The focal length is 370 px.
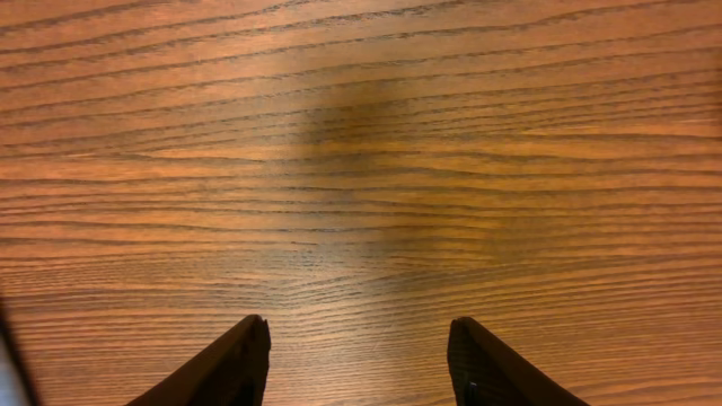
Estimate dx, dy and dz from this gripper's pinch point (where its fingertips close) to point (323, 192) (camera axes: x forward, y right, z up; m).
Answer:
(0.083, -0.017, 0.039)

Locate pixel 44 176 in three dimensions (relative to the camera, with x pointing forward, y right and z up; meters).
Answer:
(0.170, -0.147, 0.012)

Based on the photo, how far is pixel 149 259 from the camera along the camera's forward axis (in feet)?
0.61

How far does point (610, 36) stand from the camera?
0.520 feet

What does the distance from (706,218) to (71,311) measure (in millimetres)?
344

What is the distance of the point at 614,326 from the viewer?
0.21 meters

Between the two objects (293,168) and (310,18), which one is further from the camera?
(293,168)

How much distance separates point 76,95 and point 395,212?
153 mm

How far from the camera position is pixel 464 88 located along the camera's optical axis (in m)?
0.16

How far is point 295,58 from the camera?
15.7 centimetres

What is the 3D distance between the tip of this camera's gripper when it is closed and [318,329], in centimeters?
12.1

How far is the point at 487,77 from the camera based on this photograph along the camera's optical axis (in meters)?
0.16

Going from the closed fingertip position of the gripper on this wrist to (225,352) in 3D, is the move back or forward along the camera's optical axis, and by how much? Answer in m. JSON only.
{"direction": "back", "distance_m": 0.024}

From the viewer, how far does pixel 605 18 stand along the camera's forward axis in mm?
156

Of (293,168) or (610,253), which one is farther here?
(610,253)

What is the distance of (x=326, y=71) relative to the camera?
0.522 feet

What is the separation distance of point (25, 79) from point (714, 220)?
33.9 cm

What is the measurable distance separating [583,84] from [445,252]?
10.2 centimetres

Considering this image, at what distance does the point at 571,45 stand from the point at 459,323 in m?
0.14

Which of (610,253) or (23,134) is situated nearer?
(23,134)

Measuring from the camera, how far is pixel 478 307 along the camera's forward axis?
20.6 centimetres

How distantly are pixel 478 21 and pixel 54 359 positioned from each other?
284 mm

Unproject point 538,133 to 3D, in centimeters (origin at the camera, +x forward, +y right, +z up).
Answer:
(17.2, 8.6, 3.2)

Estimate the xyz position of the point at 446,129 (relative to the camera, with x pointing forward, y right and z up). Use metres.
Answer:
(0.170, 0.041, 0.034)

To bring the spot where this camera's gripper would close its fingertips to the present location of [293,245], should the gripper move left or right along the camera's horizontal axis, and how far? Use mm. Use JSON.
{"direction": "left", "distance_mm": 33}
